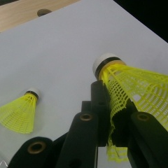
Estimate depth: the spot at pixel (67, 21).
=> 435 mm.
Estimate how far from the lens the spot at pixel (66, 117) is.
=> 301 mm.
Which of the spot at pixel (65, 92) and the spot at pixel (1, 109) is at the greater distance from the camera?
=> The spot at pixel (65, 92).
Find the distance between the spot at pixel (61, 122) and the camera.
=> 294 mm.
what depth is the spot at pixel (6, 71) at
=> 316 mm.
depth from camera for the spot at pixel (47, 60)
=> 354 mm.
I want to know how far the spot at pixel (66, 117) is from the spot at pixel (65, 92).
=> 56 mm.
